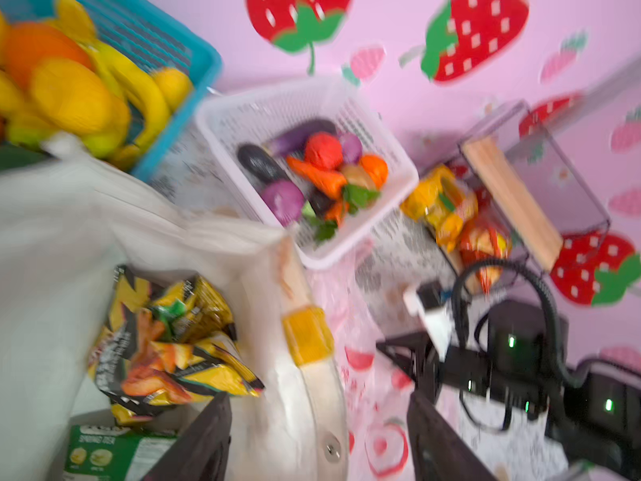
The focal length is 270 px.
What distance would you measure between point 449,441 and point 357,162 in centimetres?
51.1

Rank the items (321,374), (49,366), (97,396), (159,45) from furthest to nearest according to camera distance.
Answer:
(159,45), (97,396), (49,366), (321,374)

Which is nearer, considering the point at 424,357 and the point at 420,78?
the point at 424,357

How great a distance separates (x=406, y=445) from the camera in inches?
16.23

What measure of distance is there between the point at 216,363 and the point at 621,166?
0.865m

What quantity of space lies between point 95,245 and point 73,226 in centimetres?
4.9

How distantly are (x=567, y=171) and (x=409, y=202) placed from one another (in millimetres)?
427

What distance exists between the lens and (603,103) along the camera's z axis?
626mm

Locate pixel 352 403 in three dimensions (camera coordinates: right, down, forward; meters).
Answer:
(0.049, 0.233, 0.400)

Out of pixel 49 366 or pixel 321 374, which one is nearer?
pixel 321 374

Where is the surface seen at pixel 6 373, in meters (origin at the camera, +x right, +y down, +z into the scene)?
(-0.230, 0.091, 0.192)

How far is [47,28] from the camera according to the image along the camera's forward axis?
0.306m

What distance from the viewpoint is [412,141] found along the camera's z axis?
27.62 inches

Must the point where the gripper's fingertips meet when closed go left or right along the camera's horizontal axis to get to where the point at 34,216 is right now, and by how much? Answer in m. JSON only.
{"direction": "left", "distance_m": 0.162}

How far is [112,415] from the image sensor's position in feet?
0.872

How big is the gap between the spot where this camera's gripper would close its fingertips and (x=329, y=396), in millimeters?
119

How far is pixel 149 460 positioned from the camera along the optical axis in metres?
0.236

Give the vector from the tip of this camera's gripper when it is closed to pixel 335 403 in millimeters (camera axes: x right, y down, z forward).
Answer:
(12, 59, 104)

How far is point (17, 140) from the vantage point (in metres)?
0.292

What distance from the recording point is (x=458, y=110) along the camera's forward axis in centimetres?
63.8

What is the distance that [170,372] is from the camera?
0.651ft

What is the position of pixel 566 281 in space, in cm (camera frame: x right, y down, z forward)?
(59.7, 9.4, 64.6)

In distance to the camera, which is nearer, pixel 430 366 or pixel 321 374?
pixel 321 374

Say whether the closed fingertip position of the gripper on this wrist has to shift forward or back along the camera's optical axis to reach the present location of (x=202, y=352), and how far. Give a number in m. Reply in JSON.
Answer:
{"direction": "forward", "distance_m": 0.117}

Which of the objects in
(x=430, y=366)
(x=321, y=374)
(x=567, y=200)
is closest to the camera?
(x=321, y=374)

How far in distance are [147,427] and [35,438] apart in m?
0.084

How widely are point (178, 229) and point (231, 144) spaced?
252 mm
